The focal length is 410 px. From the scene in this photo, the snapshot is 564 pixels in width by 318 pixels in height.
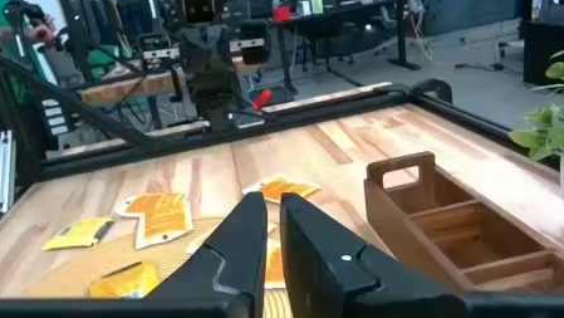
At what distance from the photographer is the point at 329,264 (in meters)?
0.071

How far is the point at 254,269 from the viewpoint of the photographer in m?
0.066

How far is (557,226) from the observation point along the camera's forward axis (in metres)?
0.394

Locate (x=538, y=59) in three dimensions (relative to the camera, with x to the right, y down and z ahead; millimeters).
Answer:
(2025, -793, 3424)

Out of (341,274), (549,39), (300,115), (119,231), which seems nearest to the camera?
(341,274)

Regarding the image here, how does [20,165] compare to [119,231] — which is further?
[20,165]

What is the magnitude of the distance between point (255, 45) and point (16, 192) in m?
0.493

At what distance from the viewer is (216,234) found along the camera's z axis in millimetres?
79

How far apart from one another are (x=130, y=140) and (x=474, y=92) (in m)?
3.394

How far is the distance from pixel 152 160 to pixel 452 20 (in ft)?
16.648

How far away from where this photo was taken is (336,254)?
2.90 inches

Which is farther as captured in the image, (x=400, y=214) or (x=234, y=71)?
(x=234, y=71)

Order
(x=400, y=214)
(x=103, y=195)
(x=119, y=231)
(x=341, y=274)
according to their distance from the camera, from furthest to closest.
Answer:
(x=103, y=195) > (x=119, y=231) > (x=400, y=214) > (x=341, y=274)

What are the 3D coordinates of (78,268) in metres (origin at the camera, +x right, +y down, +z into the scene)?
(-0.228, 0.122, 0.437)

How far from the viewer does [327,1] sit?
4.500 meters

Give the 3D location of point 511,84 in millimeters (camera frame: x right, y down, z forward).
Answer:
(1877, -613, 3530)

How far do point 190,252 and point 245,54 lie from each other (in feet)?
0.970

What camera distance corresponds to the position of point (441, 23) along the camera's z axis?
16.325 feet

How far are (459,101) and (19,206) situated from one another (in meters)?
3.348

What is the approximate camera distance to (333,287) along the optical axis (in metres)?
0.070

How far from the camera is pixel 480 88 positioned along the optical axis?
140.35 inches

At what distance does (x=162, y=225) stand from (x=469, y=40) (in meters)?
5.336
